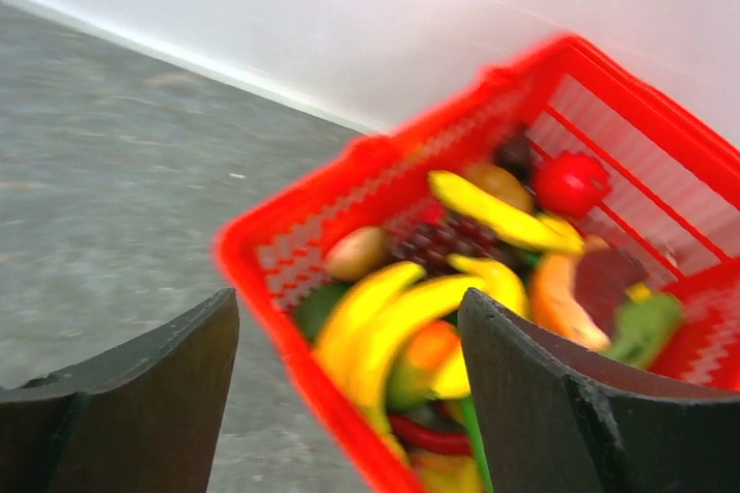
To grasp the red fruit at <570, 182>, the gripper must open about 3.0 in.
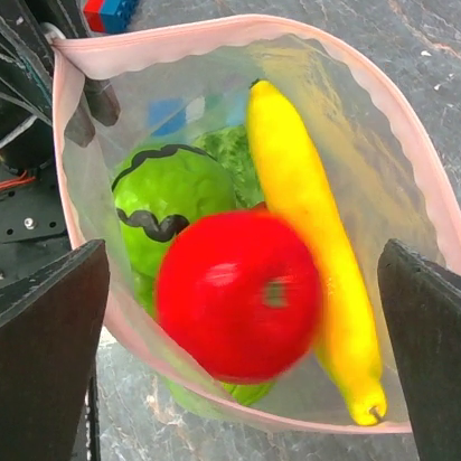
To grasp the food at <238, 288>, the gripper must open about 2.7 in.
